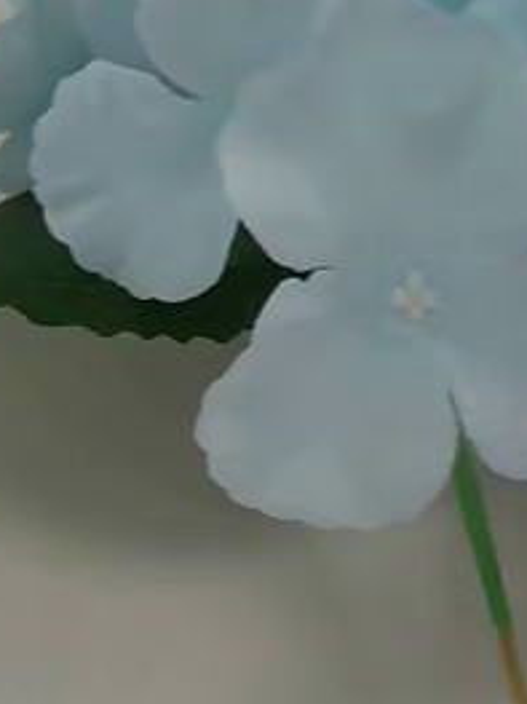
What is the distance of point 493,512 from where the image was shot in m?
0.218

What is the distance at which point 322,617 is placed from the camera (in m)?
0.208

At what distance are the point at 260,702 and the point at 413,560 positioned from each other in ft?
0.138

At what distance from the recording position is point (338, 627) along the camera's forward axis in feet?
0.682

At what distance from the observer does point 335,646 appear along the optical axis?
207 millimetres

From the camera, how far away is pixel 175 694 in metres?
0.201

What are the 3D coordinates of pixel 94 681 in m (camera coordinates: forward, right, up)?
(0.200, -0.032, -0.063)

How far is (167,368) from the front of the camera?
8.49 inches

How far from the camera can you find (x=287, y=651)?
0.206 m

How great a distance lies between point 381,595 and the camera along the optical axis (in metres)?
0.211

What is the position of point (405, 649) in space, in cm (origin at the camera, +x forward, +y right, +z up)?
(20.9, 2.9, -6.1)

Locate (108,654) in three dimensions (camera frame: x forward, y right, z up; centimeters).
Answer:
(20.2, -3.0, -5.9)

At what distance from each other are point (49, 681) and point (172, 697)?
0.077 ft

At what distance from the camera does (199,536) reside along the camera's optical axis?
20.9 cm
